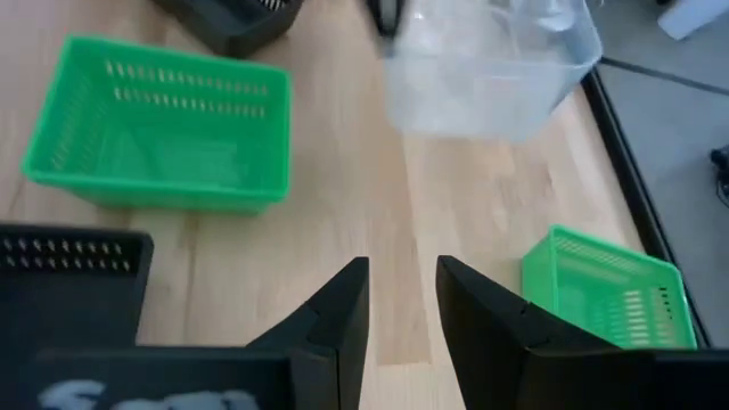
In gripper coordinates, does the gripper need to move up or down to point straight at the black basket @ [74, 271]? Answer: Move down.
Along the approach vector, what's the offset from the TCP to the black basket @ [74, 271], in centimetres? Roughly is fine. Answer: Estimated 11 centimetres.
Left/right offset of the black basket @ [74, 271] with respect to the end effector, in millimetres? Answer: 201 millimetres left, roughly.
